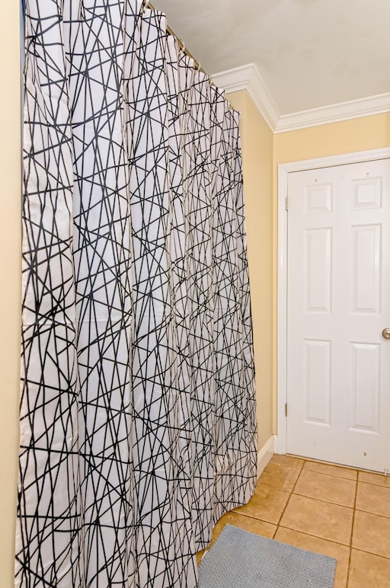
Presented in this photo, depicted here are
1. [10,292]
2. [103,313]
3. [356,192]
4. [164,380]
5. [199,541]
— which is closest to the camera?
[10,292]

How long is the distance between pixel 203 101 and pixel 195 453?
159 cm

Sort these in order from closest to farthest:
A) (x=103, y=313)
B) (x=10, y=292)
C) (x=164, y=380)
(x=10, y=292) → (x=103, y=313) → (x=164, y=380)

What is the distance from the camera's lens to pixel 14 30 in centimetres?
85

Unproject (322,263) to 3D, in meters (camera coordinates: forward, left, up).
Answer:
(2.49, -0.91, 0.22)

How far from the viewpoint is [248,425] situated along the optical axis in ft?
6.36

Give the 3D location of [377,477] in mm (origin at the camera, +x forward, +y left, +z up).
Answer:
(2241, -1205, -1218)

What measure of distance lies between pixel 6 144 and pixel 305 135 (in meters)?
2.27

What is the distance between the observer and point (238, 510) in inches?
74.1

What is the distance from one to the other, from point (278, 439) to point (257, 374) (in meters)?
0.67

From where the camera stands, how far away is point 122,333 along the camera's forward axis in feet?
3.31

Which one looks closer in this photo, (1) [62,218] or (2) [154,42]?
(1) [62,218]

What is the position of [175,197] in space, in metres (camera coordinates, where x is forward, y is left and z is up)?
(1.35, 0.07, 0.36)

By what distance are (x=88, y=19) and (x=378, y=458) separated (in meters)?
2.74

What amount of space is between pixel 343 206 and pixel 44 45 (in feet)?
6.84

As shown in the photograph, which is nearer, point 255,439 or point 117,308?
point 117,308

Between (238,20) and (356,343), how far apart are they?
1.99 meters

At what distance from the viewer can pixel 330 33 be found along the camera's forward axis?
1764mm

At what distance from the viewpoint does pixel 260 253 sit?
7.77 ft

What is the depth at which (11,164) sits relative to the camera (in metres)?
0.83

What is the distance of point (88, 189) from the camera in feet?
3.22

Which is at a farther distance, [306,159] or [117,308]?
[306,159]

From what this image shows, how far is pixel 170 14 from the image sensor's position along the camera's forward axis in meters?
1.67
